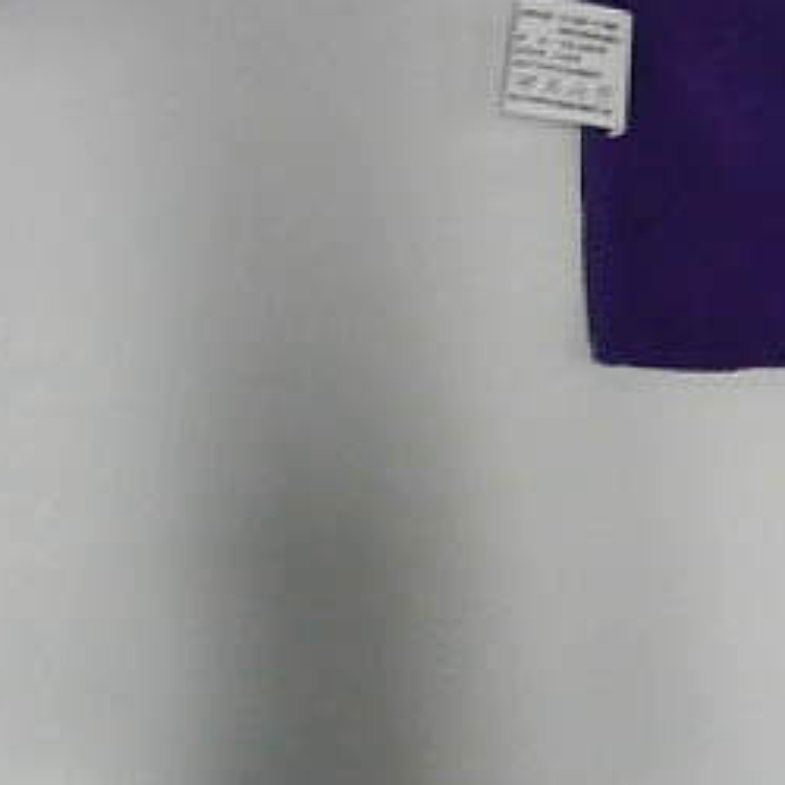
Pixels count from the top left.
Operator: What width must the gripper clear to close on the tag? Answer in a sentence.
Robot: A gripper closing on the tag needs an opening of about 28mm.
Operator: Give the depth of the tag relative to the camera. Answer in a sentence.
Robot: The estimated depth of the tag from the camera is 351mm.
